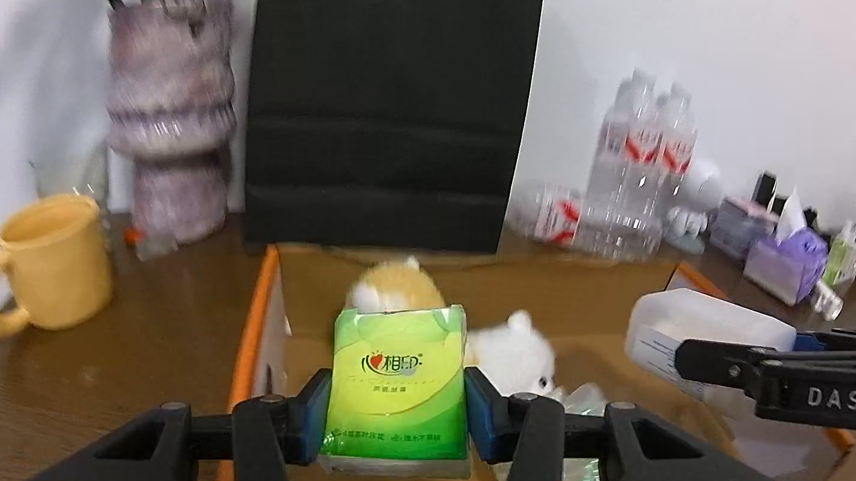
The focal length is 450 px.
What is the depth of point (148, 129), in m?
0.335
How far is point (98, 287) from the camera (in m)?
0.298
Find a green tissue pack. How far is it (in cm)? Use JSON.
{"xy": [397, 397], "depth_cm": 13.8}
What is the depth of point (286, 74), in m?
0.344
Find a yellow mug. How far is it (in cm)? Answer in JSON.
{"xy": [52, 258], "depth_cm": 25.0}
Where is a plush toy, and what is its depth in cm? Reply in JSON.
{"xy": [388, 287], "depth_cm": 24.3}
